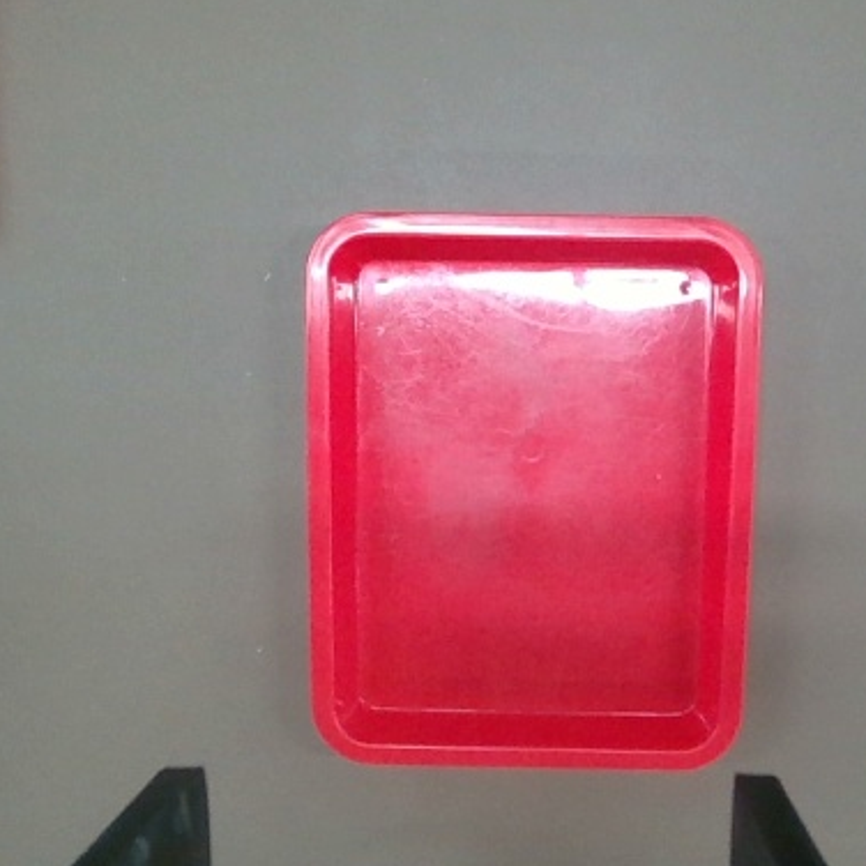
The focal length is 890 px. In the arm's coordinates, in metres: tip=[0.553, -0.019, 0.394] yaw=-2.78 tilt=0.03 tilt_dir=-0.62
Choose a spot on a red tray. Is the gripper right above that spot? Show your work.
Red tray: pixel (528, 489)
Spot straight below the gripper: (526, 508)
Offset right in the picture ≈ 0.001 m
Offset up in the picture ≈ 0.012 m
Picture right, in the arm's axes = (cos(yaw), sin(yaw)) = (cos(-2.78), sin(-2.78)) = (-0.935, -0.354)
Picture up, in the arm's axes = (-sin(yaw), cos(yaw)) = (0.354, -0.935)
Move = offset right · picture right + offset up · picture up = 0.001 · (-0.935, -0.354) + 0.012 · (0.354, -0.935) = (0.003, -0.012) m
Goal = tip + move = (0.553, -0.019) + (0.003, -0.012) = (0.556, -0.031) m
Distance to move = √(0.003² + (-0.012)²) = 0.012 m
Lined up (within 0.02 m)? 0.012 < 0.02, so yes
